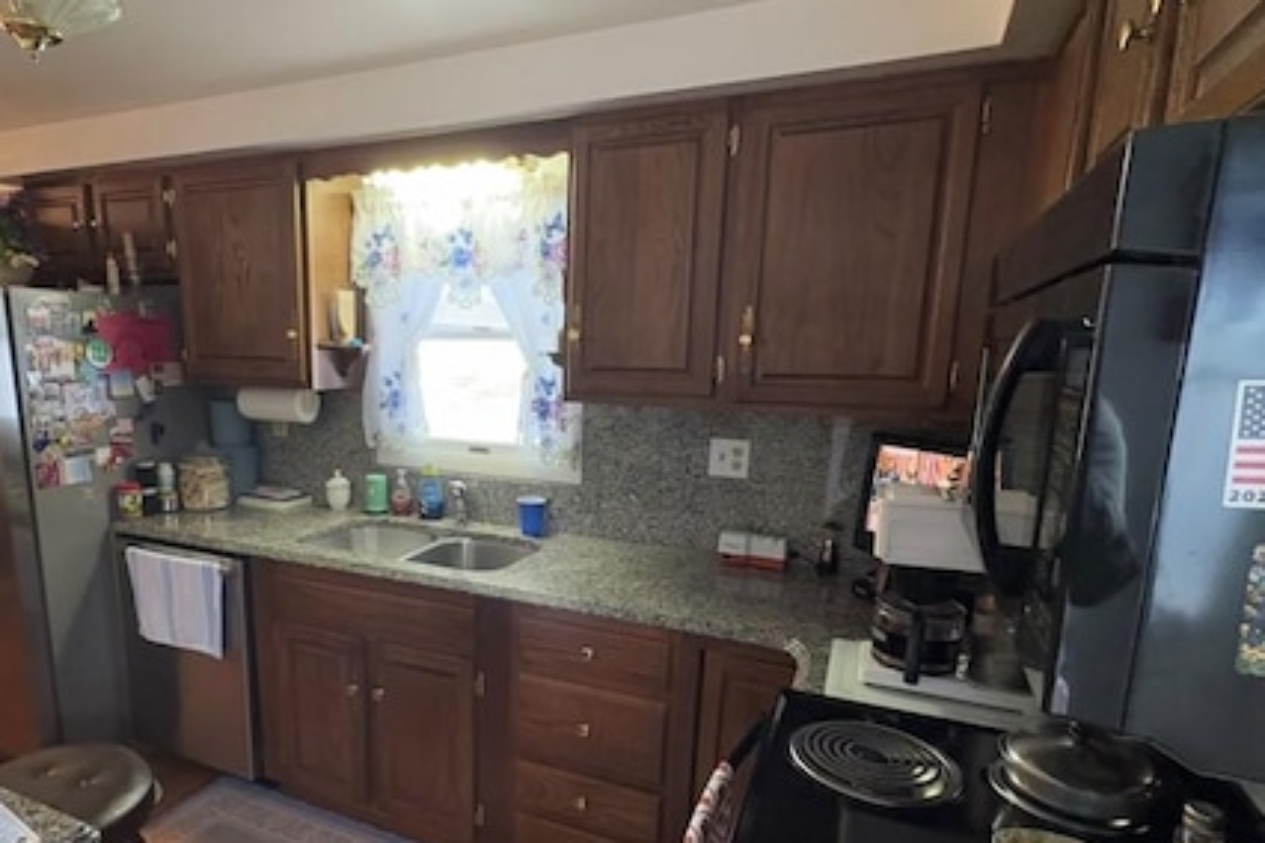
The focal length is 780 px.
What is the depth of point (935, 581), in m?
1.39
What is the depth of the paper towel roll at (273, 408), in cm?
276.6
